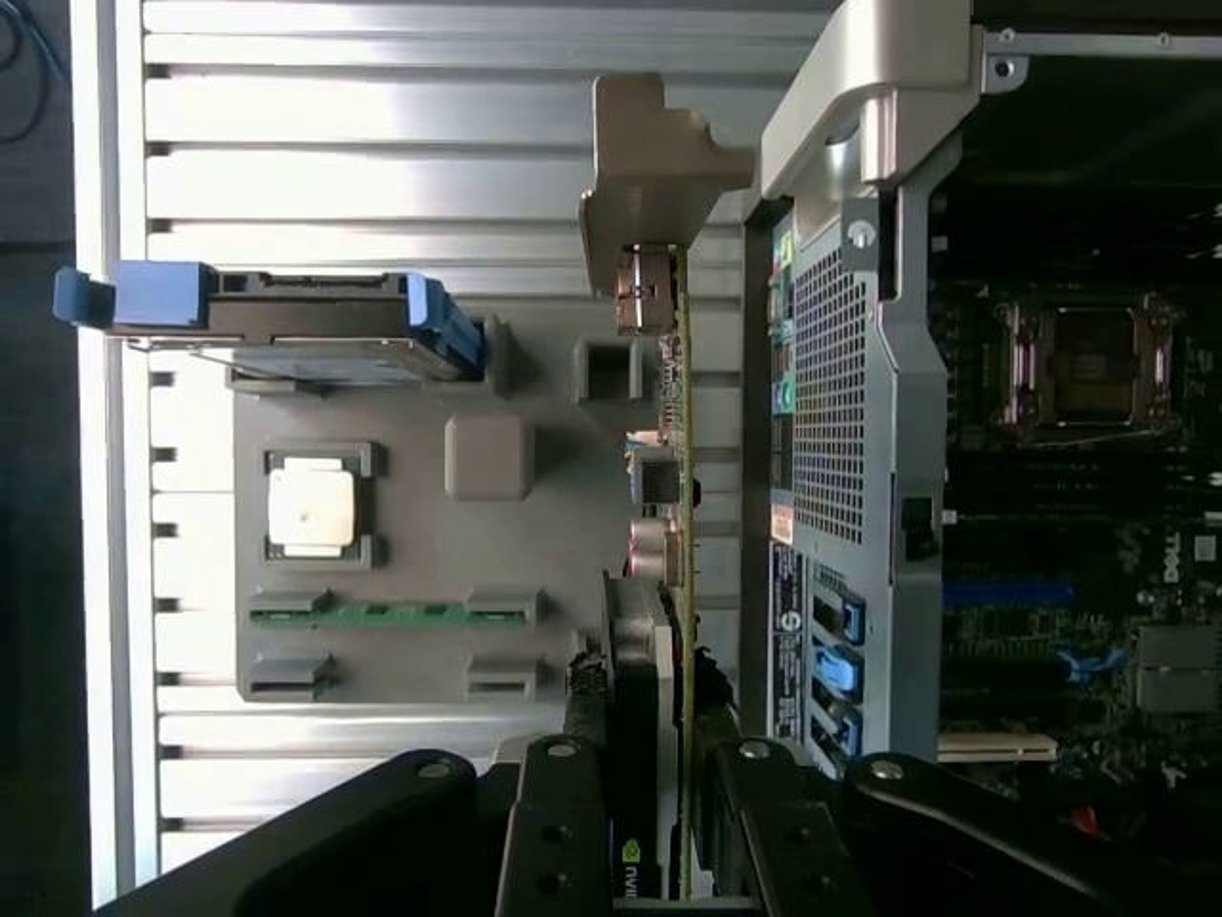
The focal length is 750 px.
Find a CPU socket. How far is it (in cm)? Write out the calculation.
Location: (1089, 358)
Edge pixels: (1005, 368), (1171, 368)
Size in the image = 1171 - 1005 = 166 px
Physical size ≈ 8.8 cm
Distance from the camera = focal length * physical size / size in the image = 750 * 8.8 / 166 = 39.8 cm
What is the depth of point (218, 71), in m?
0.392
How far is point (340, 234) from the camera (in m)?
0.394
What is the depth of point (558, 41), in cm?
39.3
